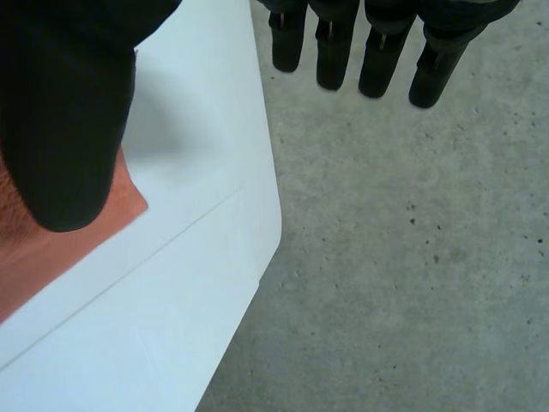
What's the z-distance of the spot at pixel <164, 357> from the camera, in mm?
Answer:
217
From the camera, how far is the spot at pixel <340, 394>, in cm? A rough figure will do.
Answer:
66
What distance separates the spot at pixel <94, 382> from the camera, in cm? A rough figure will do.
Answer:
16
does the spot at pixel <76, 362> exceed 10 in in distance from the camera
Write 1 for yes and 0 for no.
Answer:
0
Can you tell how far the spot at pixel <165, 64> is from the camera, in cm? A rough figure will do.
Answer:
24
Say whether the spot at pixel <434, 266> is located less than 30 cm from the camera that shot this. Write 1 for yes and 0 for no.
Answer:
0
